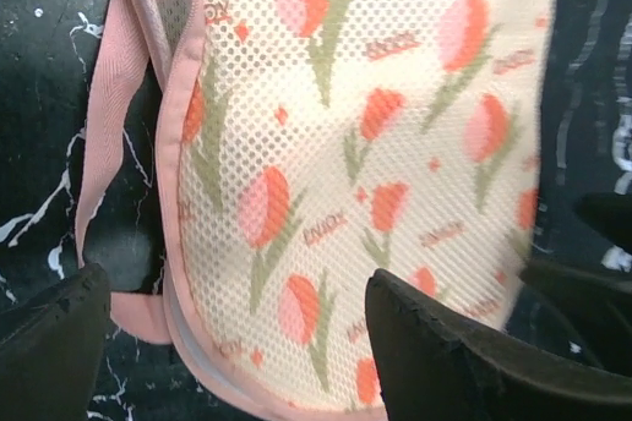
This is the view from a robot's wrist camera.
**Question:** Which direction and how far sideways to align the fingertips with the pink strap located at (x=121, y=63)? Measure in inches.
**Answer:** The lateral offset of the pink strap located at (x=121, y=63) from the gripper fingertips is 1.7 in left.

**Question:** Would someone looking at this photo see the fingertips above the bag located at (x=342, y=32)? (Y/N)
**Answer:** N.

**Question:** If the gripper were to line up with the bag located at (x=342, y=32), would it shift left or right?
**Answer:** With respect to the fingers, the bag located at (x=342, y=32) is located on the right.

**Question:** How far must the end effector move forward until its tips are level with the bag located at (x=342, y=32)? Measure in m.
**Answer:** Along where the gripper points, the separation between its tips and the bag located at (x=342, y=32) is 0.091 m.

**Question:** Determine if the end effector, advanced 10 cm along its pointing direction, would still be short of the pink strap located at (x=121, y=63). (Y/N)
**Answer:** N

